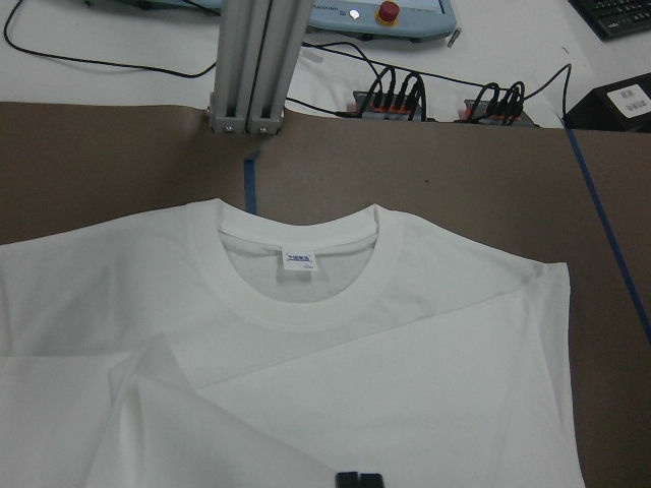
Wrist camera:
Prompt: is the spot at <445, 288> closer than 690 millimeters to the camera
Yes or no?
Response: yes

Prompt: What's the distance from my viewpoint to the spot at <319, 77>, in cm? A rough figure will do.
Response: 66 centimeters

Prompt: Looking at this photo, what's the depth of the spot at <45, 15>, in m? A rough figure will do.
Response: 0.59 meters

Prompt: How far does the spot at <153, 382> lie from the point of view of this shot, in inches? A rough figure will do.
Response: 13 inches

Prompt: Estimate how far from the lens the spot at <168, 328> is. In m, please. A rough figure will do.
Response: 0.37 meters

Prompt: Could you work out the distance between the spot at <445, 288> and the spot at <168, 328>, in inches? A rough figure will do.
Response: 10 inches

